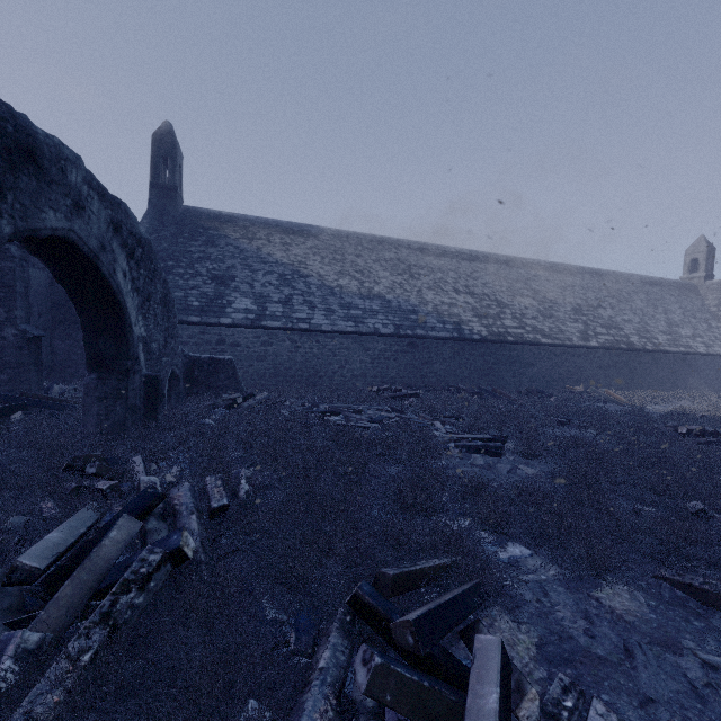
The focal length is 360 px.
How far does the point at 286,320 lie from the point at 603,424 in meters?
11.7

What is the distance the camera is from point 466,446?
822 cm

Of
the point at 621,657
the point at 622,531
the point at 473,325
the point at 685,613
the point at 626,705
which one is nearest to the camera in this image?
the point at 626,705

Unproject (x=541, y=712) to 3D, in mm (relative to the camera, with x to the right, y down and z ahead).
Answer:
(1176, 2289, 2344)

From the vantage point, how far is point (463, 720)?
6.72 feet

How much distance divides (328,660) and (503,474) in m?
5.45

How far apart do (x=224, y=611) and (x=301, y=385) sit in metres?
12.7

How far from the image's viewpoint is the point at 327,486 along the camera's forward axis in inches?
200

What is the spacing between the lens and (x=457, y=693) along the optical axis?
2.29 metres

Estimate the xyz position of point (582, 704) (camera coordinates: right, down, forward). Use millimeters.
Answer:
(1529, 2364, 2477)

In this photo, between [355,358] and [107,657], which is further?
[355,358]

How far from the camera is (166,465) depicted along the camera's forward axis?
20.6 feet

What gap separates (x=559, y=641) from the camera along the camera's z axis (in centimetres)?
301

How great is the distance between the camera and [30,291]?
38.1 feet

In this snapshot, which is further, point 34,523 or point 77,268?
point 77,268

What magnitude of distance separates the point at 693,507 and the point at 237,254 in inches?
703

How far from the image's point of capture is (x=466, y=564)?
12.4ft

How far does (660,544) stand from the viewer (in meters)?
4.44

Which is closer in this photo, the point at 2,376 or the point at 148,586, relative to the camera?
the point at 148,586

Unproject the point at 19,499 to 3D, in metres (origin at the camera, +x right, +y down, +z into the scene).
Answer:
(-4.05, 1.65, 4.28)

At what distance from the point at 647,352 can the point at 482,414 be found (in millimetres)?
17102

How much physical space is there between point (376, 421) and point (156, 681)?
7.47m

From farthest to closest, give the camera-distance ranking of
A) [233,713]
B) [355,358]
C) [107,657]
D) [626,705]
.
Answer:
[355,358] > [626,705] > [107,657] > [233,713]
